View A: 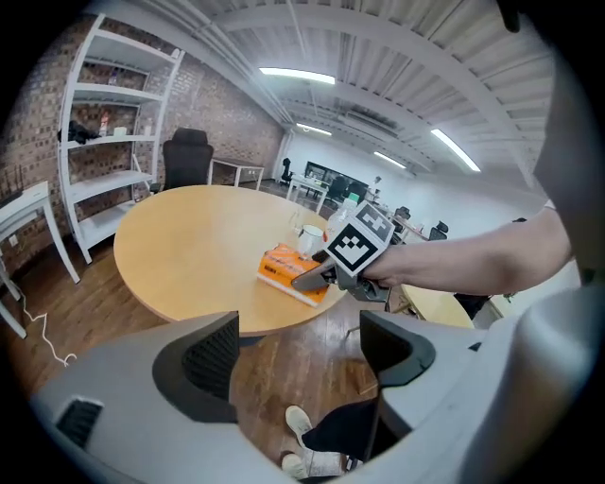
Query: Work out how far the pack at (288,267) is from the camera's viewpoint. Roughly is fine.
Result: Around 30 cm.
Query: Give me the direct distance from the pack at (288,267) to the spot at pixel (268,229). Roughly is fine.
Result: 30 cm
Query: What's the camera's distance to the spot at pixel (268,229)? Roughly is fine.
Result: Maybe 57 cm.
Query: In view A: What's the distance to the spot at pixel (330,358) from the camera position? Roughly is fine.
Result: Around 83 cm.
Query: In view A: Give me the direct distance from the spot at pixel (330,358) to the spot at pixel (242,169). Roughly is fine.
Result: Around 465 cm.
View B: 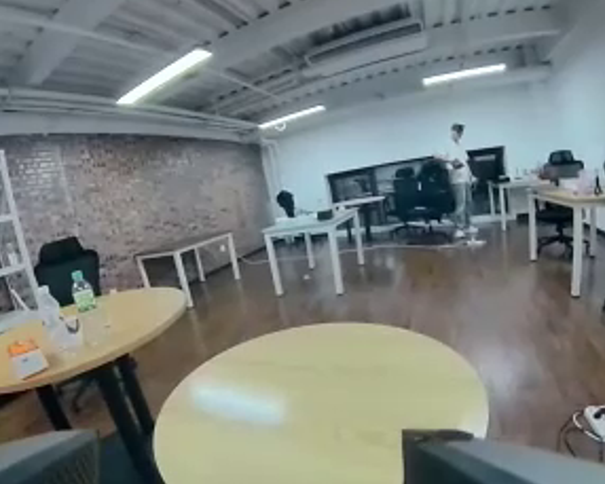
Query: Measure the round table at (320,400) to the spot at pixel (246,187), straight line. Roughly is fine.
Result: Roughly 628 cm.
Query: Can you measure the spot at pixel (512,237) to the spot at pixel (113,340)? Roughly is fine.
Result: Straight line: 499 cm.
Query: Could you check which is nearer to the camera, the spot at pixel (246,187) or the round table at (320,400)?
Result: The round table at (320,400) is in front.
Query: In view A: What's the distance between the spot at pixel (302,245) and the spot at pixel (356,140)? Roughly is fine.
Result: Best guess: 606 cm.
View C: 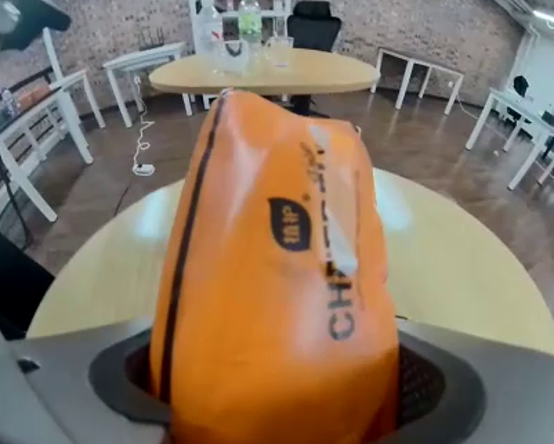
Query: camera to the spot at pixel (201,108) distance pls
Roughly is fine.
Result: Somewhere near 221 cm.
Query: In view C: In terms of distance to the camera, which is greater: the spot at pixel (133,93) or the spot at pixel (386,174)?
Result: The spot at pixel (133,93) is the more distant one.
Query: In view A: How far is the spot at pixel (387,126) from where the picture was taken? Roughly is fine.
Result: Roughly 273 cm.
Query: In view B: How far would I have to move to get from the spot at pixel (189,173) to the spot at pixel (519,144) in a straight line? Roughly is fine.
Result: Looks like 553 cm.
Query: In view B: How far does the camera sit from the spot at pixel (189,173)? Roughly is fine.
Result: Depth: 496 cm.
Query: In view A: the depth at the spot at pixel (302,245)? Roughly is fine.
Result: 45 cm from the camera.
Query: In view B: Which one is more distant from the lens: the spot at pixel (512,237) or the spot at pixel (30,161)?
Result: The spot at pixel (512,237), I'd say.
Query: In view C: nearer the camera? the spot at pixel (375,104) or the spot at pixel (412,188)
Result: The nearer one is the spot at pixel (412,188).
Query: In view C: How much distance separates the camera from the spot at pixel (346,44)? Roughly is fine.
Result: About 234 cm.
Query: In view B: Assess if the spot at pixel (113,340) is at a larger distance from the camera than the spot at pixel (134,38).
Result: no
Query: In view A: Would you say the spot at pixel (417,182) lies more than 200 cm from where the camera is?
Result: yes
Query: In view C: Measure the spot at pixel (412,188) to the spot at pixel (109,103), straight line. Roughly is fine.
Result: My estimate is 383 cm.
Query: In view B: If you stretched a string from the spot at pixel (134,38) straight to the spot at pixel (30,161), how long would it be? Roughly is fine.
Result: Close to 168 cm.
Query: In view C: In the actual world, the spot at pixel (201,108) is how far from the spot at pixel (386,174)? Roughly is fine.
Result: approx 256 cm
